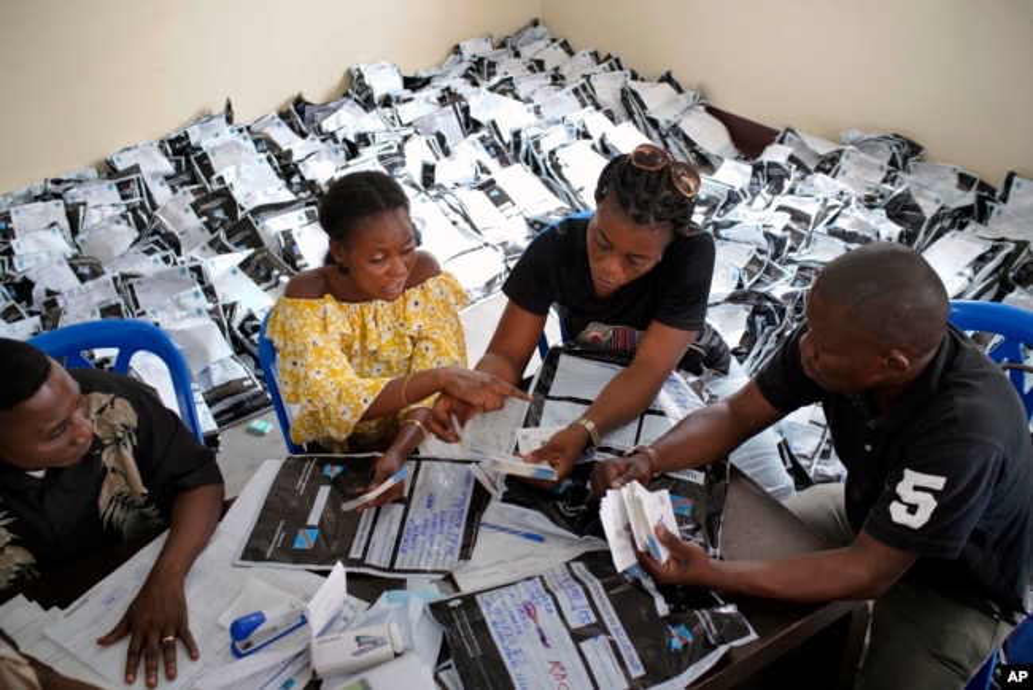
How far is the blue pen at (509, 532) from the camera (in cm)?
132.1
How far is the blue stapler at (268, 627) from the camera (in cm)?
114.3
